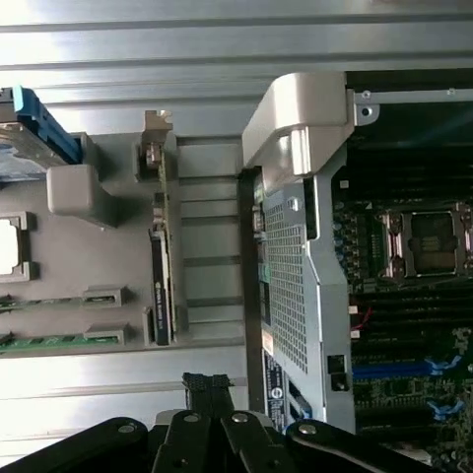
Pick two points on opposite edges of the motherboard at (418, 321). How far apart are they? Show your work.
Real span ≈ 28.5 cm
Edges: (418, 150), (418, 450)
Span in the image = 450 − 150 = 300 px
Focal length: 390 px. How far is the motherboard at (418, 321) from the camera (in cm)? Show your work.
Distance from the camera = focal length × real span / span in the image = 390 × 28.5 / 300 = 37.0 cm
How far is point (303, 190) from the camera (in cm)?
23.1
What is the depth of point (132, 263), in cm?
37.0
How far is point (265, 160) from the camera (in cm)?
30.5
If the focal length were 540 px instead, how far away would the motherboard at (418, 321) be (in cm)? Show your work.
Distance from the camera = focal length × real span / span in the image = 540 × 28.5 / 300 = 51.3 cm
